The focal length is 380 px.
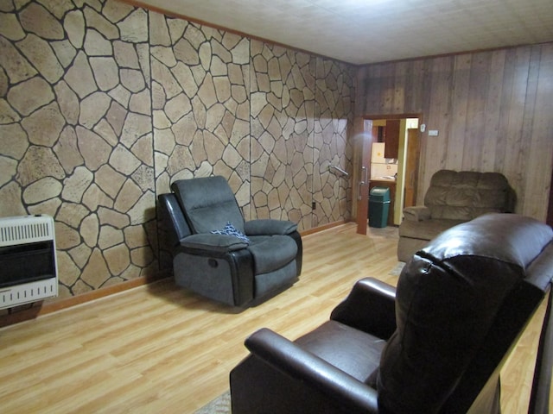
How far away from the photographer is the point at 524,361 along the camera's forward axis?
2.53 metres

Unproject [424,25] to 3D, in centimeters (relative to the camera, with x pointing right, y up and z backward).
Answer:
(153, 188, -394)

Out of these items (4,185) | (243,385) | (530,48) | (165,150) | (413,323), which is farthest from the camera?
(530,48)

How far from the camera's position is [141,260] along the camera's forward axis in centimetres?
371

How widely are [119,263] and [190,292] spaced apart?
0.71 meters

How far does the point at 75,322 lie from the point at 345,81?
5010 millimetres

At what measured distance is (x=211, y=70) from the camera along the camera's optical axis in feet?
13.4

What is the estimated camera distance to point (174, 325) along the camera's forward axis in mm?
2959

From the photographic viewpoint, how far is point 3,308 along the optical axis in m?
2.67

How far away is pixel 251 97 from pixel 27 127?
2415 millimetres

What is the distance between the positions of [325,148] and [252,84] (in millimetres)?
1750

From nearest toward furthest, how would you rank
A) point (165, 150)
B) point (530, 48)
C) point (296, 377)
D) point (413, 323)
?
point (413, 323) → point (296, 377) → point (165, 150) → point (530, 48)

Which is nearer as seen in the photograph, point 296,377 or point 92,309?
point 296,377

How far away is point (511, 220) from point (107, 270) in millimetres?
3240

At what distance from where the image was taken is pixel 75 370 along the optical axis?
237 centimetres

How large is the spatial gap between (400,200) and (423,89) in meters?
1.92

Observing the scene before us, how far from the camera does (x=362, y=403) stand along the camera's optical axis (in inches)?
44.1

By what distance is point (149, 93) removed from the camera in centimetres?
358

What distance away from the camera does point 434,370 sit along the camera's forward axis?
96 cm

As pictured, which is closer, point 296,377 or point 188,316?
point 296,377

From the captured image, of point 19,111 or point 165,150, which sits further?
point 165,150

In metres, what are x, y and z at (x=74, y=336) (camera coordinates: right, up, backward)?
(-1.46, -0.94, -2.77)

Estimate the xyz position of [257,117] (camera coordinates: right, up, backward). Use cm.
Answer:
(-23, 110, -468)
